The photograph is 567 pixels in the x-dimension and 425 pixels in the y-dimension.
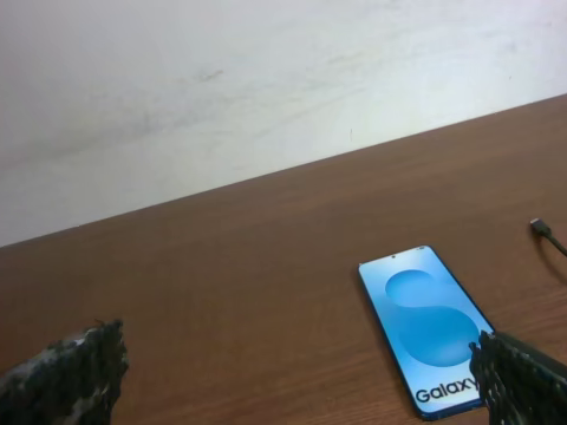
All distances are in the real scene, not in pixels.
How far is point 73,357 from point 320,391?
226mm

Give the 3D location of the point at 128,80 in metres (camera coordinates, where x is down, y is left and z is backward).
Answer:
(-0.191, 0.225, -0.569)

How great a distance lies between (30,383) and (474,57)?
661 millimetres

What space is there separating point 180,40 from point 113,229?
0.996 feet

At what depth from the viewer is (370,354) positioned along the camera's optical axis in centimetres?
28.8

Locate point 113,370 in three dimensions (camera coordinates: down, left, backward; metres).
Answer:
(0.040, 0.043, -0.099)

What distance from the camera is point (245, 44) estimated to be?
0.55 meters

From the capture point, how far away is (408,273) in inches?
13.45

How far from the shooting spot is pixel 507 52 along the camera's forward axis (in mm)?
569

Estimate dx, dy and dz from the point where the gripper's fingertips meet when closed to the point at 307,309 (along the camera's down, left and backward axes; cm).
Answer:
(5.5, -1.8, -25.3)

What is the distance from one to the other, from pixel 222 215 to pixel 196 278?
13.6 centimetres

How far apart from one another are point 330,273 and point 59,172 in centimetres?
49.0

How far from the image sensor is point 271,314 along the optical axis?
357 mm

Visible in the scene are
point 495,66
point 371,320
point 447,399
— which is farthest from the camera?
point 495,66

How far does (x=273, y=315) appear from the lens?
355 mm

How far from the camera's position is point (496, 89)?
0.59m

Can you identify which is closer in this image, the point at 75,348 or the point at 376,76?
the point at 75,348

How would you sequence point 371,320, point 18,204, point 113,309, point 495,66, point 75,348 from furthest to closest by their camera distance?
point 18,204 → point 495,66 → point 113,309 → point 371,320 → point 75,348

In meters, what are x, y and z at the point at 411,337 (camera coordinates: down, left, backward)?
(0.095, -0.098, -0.286)

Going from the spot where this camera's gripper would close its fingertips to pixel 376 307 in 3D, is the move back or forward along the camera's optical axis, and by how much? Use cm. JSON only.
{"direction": "forward", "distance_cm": 22.6}

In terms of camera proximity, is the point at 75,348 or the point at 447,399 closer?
the point at 75,348

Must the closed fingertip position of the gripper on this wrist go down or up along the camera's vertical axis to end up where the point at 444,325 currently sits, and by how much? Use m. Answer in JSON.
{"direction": "down", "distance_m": 0.052}

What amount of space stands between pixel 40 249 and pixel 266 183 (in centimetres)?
37.3

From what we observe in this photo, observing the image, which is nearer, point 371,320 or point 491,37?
point 371,320

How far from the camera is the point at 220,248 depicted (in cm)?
48.1

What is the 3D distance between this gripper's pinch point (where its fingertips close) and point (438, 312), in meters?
0.24

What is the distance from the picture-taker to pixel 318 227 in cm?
46.0
